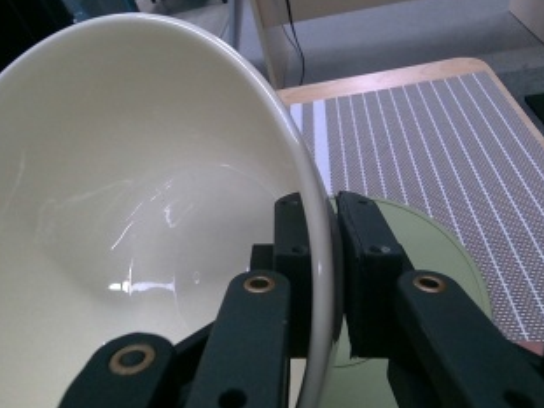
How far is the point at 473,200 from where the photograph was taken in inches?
9.59

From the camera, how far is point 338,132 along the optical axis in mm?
330

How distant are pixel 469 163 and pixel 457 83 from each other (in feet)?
0.366

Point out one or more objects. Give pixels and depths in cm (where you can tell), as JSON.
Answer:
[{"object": "pale round dish", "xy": [436, 254], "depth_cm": 21.7}, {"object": "bowl", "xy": [97, 219]}]

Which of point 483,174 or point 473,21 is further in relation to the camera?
point 473,21

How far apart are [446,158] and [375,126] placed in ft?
0.232

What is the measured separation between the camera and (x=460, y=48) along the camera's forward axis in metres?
1.647

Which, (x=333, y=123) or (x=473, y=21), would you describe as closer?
(x=333, y=123)

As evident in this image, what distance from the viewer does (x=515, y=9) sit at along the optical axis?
176.2 cm

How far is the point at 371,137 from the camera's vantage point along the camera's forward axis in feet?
1.029

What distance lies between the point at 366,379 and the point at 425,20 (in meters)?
2.154

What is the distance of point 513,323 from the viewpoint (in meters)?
0.185

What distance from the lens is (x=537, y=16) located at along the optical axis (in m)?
1.585

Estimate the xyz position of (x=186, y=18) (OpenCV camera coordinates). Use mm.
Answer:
(-619, -1348, 2775)

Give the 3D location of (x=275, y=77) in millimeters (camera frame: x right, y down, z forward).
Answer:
(17, -529, 1592)

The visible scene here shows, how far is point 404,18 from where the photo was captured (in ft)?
6.494

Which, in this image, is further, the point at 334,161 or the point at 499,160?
the point at 334,161

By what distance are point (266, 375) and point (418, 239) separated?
7.82 inches
